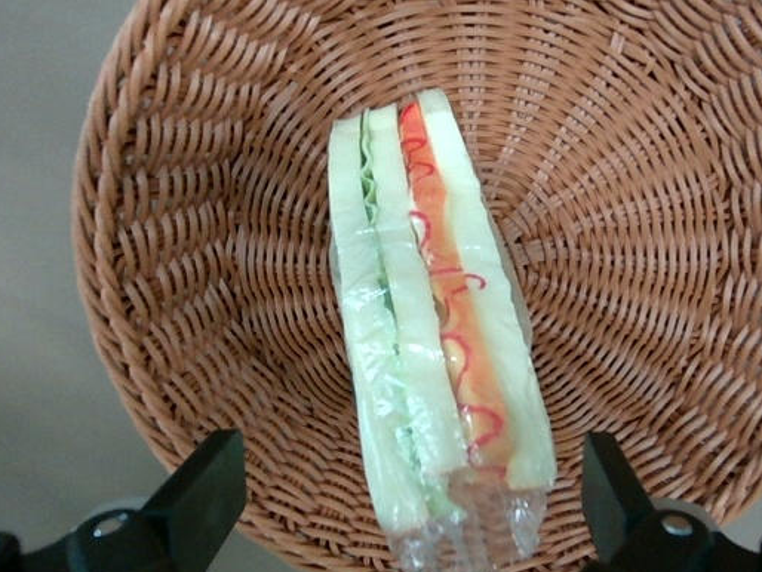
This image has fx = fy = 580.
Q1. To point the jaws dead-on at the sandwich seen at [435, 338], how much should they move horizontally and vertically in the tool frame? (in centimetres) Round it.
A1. Slide 1 cm right and 3 cm up.

